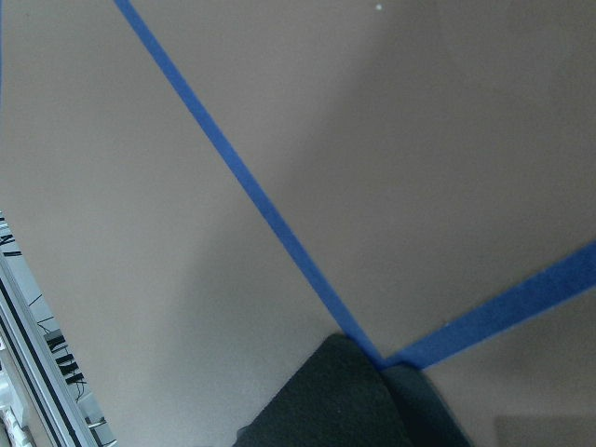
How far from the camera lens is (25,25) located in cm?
34.1

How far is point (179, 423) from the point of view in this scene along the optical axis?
1.123 ft

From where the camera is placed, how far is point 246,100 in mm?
192

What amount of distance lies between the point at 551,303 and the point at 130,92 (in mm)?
242

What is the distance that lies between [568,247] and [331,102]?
0.092m

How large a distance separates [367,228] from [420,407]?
0.073 meters

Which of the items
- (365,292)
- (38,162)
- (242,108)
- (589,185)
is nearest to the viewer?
(589,185)

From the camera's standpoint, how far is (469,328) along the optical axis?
0.146 metres

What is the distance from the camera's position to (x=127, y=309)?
355mm

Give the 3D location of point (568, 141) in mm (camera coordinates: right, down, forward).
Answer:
(71, -21, 112)

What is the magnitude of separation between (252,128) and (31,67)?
0.275 meters

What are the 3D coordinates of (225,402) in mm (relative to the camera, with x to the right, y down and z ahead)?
(-47, 118, 280)

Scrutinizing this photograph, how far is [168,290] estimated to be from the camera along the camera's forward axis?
0.966ft

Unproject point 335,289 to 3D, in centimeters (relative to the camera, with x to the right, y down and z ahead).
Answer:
(1.6, 2.9, 18.5)

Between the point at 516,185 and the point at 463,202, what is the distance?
0.017 metres

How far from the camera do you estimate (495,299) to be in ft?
0.450

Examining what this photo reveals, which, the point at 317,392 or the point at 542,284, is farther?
the point at 317,392

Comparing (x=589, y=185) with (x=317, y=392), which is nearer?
(x=589, y=185)

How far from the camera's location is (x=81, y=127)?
321 millimetres

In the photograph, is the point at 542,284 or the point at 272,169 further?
the point at 272,169

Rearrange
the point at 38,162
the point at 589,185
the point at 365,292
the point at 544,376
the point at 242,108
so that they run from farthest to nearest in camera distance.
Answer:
1. the point at 38,162
2. the point at 242,108
3. the point at 365,292
4. the point at 544,376
5. the point at 589,185

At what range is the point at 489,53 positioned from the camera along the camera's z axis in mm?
120

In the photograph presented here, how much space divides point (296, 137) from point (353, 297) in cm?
7.1
